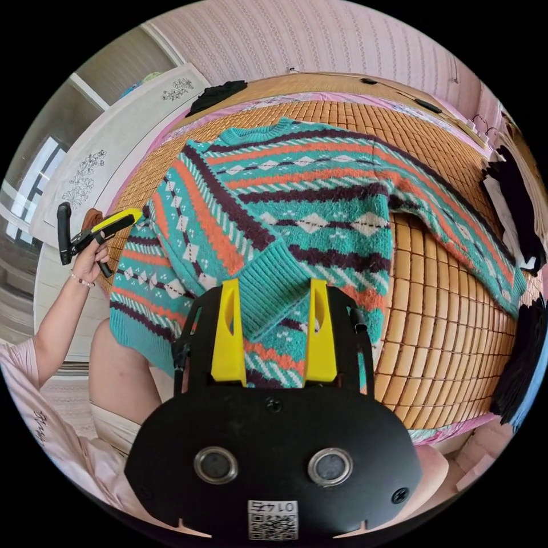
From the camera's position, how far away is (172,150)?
589 millimetres

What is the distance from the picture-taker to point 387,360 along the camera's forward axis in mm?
186

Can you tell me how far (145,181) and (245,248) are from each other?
2.694 ft

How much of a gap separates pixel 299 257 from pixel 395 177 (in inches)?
9.05

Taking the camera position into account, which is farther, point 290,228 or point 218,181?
point 218,181

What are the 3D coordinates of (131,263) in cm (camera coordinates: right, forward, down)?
(-42.8, 36.4, -4.9)

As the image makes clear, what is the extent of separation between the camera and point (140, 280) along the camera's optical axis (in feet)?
1.106

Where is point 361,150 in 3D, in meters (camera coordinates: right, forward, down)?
(0.199, 0.258, -0.293)

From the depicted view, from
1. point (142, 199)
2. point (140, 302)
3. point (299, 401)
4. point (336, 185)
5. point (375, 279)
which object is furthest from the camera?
point (142, 199)

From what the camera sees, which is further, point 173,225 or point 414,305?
point 173,225

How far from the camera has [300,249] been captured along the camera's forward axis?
0.783 feet

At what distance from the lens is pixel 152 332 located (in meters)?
0.279

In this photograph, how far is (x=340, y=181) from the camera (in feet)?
0.776

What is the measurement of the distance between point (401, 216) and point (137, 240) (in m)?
0.672

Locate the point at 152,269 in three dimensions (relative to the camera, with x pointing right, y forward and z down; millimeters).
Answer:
(-302, 330, -27)

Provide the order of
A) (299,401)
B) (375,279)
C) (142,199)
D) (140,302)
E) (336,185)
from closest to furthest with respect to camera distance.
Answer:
(299,401)
(375,279)
(336,185)
(140,302)
(142,199)

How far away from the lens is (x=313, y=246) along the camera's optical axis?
9.29 inches

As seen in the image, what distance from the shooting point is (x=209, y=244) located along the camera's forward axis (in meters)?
0.280

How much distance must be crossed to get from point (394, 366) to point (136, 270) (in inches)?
24.58

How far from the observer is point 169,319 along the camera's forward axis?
26.8 centimetres

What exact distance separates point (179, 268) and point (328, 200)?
0.994 ft

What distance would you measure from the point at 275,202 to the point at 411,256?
10.30 inches

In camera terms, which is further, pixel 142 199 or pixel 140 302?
pixel 142 199
